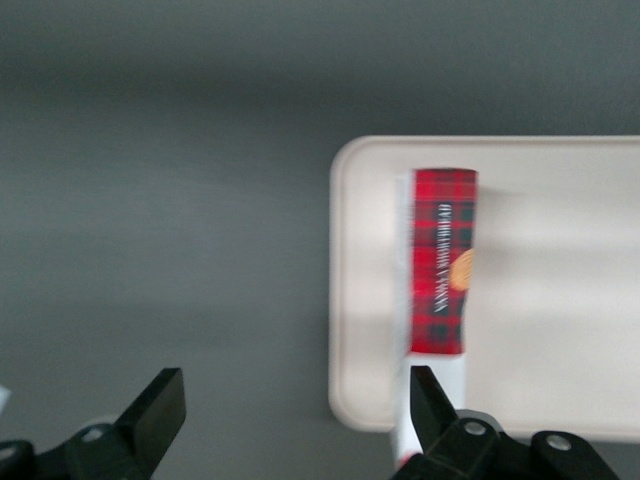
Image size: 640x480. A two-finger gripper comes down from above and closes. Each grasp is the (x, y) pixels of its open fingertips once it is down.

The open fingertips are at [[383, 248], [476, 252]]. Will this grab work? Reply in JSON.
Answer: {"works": true}

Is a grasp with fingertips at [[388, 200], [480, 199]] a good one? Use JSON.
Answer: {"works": false, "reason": "off_balance"}

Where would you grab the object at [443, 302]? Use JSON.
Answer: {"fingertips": [[385, 282], [472, 283]]}

